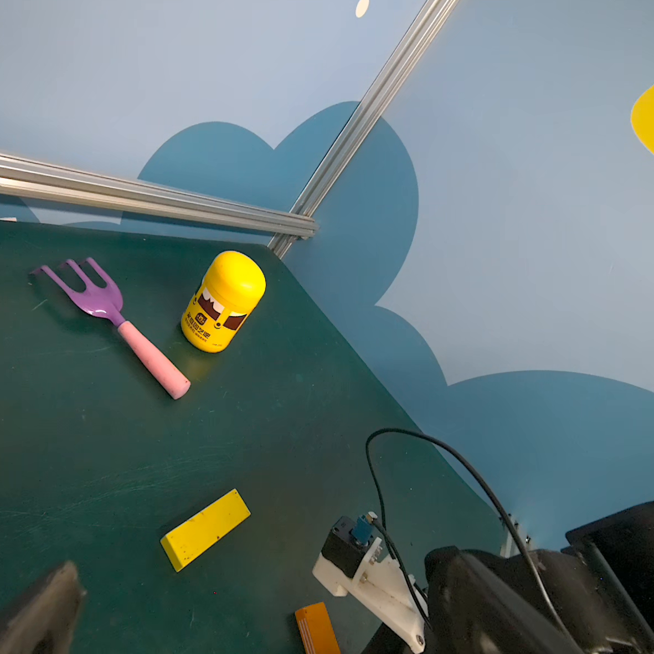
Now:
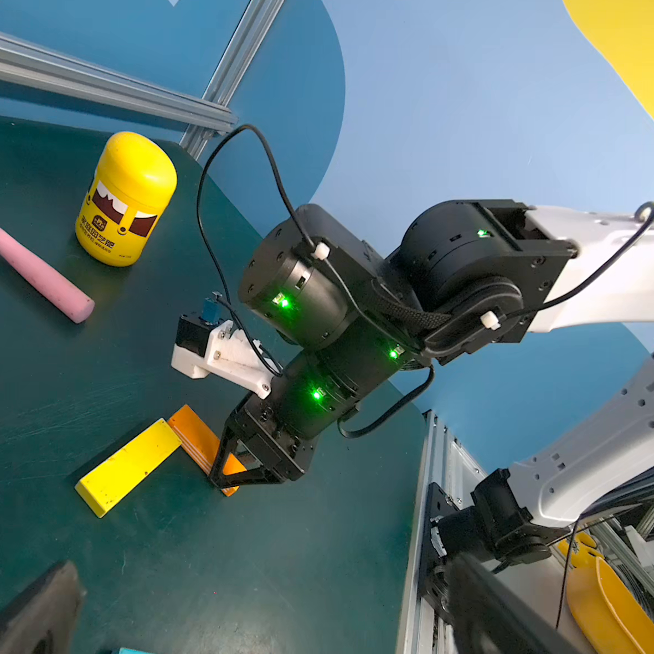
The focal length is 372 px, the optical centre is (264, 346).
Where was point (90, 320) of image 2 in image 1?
[185, 397]
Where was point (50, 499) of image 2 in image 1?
[141, 548]
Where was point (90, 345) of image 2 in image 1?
[182, 418]
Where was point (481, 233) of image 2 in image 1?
moved
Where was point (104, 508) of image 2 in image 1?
[181, 563]
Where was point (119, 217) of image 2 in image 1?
[216, 315]
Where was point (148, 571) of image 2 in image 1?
[212, 631]
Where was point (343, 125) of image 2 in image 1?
[414, 232]
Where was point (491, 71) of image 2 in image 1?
[561, 188]
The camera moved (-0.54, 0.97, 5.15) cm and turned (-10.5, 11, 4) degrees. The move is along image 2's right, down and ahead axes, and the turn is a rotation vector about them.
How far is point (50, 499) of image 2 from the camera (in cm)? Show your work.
Same point in image 1: (141, 548)
Lens distortion: small, but non-square pixels can throw off triangulation
Depth by eye ≈ 24.9 cm
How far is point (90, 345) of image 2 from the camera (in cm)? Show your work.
Same point in image 1: (182, 418)
Lens distortion: small
Corrected for the turn = (182, 418) rotated by (10.5, -11, -4) degrees = (108, 359)
Parallax in x = 108 − 90 = 18 px
Pixels from centre = 108 − 264 = -156 px
Depth = (focal length × move right − pixels from centre × move ahead) / parallax = (372 × (-0.54) − (-156) × 5.15) / 18 = (-200.88 − (-803.4)) / 18 = 602.52 / 18 = 33.5 cm
